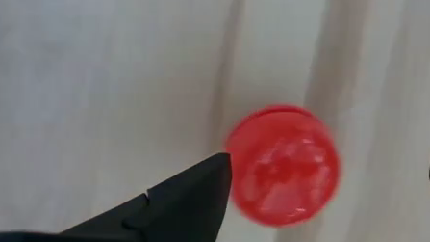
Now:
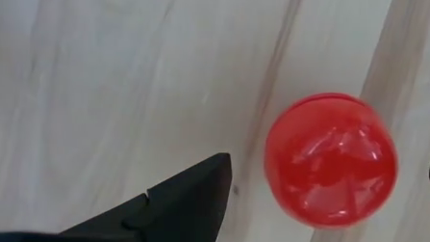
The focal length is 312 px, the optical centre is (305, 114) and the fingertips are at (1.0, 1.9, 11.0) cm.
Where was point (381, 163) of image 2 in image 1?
[325, 164]
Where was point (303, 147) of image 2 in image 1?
[258, 157]
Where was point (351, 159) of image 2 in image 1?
[298, 165]
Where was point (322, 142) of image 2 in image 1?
[274, 151]
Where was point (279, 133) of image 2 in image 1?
[238, 144]
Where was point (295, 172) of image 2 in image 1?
[253, 181]
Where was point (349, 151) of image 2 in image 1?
[296, 159]
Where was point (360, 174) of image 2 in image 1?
[307, 177]
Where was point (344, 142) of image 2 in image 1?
[292, 151]
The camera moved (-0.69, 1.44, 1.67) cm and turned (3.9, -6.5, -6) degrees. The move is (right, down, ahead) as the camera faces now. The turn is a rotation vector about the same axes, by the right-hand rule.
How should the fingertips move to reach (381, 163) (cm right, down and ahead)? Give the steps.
In image 1: (325, 164)
Lens distortion: small
With the camera's turn undone = (325, 164) rotated by (-3.9, 6.5, 6) degrees = (355, 191)
Disparity in y = 191 - 163 = 28 px
Pixels from centre = 191 - 114 = 77 px
Depth = (focal length * move down - pixels from centre * move ahead) / disparity = (312 * 1.44 - 77 * 1.67) / 28 = (449.28 - 128.59) / 28 = 320.69 / 28 = 11.5 cm
Right of the camera = (x - centre x) * depth / focal length = (381 - 305) * 11.5 / 312 = 2.8 cm
Down from the camera = (y - centre y) * depth / focal length = (163 - 114) * 11.5 / 312 = 1.8 cm
From the fingertips = (right, down, depth) - fingertips = (2.8, 1.8, 11.5) - (1.0, 1.9, 11.0) = (1.8, -0.1, 0.5) cm
Between the fingers? yes
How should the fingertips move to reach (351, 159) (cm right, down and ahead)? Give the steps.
In image 1: (298, 165)
Lens distortion: small
With the camera's turn undone = (298, 165) rotated by (-3.9, 6.5, 6) degrees = (327, 188)
Disparity in y = 188 - 159 = 29 px
Pixels from centre = 188 - 114 = 74 px
Depth = (focal length * move down - pixels from centre * move ahead) / disparity = (312 * 1.44 - 74 * 1.67) / 29 = (449.28 - 123.58) / 29 = 325.7 / 29 = 11.2 cm
Right of the camera = (x - centre x) * depth / focal length = (351 - 305) * 11.2 / 312 = 1.7 cm
Down from the camera = (y - centre y) * depth / focal length = (159 - 114) * 11.2 / 312 = 1.6 cm
From the fingertips = (right, down, depth) - fingertips = (1.7, 1.6, 11.2) - (1.0, 1.9, 11.0) = (0.7, -0.3, 0.2) cm
Between the fingers? yes
